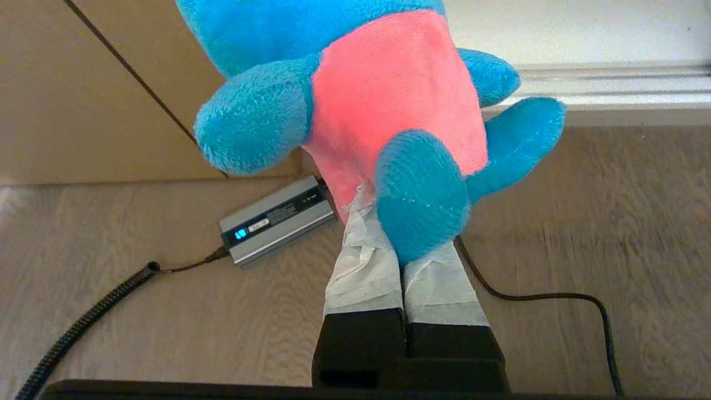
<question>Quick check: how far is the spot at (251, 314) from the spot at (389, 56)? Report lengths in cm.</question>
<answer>Around 65.5 centimeters.</answer>
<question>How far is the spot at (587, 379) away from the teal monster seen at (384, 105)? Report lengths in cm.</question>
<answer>69.8 centimeters or so.</answer>
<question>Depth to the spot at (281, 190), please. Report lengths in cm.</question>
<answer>72.4 centimeters or so.</answer>
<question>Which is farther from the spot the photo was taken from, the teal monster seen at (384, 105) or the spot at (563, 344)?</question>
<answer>That would be the spot at (563, 344).</answer>
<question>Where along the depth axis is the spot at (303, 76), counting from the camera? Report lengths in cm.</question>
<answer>Depth: 12.9 centimeters.</answer>
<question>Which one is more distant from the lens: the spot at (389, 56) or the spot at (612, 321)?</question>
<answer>I think the spot at (612, 321).</answer>
